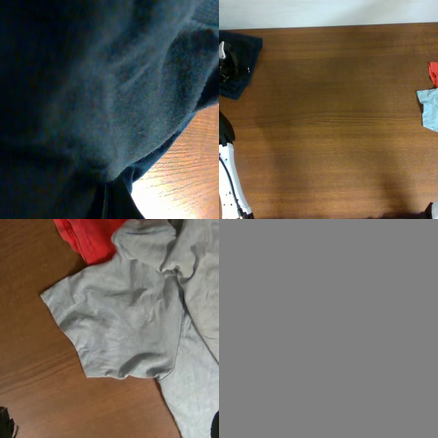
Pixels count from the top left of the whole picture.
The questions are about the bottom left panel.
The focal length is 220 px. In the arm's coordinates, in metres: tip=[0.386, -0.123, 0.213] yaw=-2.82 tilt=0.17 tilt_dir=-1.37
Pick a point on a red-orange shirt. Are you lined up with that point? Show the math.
Red-orange shirt: pixel (90, 235)
Going straight down, the gripper lands at: (109, 325)
Error right in the picture ≈ -0.024 m
Error up in the picture ≈ 0.114 m
Picture right, in the arm's axes = (cos(yaw), sin(yaw)) = (cos(-2.82), sin(-2.82)) = (-0.949, -0.316)
Picture up, in the arm's axes = (-sin(yaw), cos(yaw)) = (0.316, -0.949)
Move = error right × picture right + error up × picture up = -0.024 × (-0.949, -0.316) + 0.114 × (0.316, -0.949) = (0.059, -0.101) m
Target = tip + move = (0.386, -0.123) + (0.059, -0.101) = (0.445, -0.224) m
Distance to move = √(0.059² + (-0.101)²) = 0.117 m
Lined up (within 0.02 m)? 0.117 ≥ 0.02, so no
